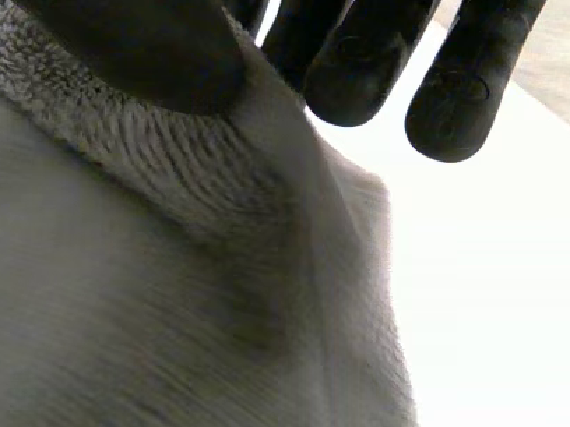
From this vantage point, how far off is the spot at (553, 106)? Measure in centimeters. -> Close to 56.8 centimeters.
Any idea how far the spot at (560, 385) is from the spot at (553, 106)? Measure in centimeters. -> Looks like 34.0 centimeters.
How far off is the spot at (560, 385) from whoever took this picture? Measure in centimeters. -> That's 32.9 centimeters.
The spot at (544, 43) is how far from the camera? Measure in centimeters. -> About 54.2 centimeters.
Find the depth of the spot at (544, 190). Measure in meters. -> 0.440 meters or so.
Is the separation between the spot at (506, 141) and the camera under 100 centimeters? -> Yep.
